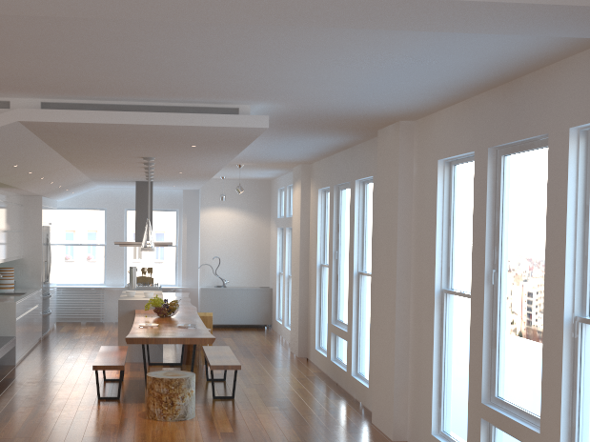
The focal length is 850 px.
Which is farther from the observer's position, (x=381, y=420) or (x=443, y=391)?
(x=381, y=420)

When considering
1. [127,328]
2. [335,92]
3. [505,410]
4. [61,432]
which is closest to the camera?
[505,410]

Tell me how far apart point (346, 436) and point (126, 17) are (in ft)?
15.8

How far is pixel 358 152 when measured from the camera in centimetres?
910

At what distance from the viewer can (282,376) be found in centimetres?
1021

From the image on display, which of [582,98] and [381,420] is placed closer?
[582,98]

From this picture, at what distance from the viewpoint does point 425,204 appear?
687cm

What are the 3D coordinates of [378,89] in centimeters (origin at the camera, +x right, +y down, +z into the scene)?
(54, -86, 562)

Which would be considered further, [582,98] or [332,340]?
[332,340]

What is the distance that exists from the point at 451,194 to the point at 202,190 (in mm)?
9400

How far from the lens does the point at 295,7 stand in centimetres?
329

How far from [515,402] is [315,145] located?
4554 mm

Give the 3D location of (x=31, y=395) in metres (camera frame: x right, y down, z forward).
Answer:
(-2.76, 1.83, 8.64)

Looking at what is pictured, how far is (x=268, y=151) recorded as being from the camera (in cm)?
1007

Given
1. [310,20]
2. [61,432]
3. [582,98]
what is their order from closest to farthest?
1. [310,20]
2. [582,98]
3. [61,432]

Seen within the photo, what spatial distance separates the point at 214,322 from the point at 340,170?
19.8 ft

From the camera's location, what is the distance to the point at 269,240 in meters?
15.7

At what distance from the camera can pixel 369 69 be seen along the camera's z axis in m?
4.94

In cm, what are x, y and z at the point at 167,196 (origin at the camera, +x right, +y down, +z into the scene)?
(-242, -46, 1594)

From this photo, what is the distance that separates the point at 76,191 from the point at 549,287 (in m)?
11.1

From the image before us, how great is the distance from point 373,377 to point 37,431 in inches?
120

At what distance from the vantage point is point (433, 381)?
658 cm

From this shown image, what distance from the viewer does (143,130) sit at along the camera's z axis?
650 cm
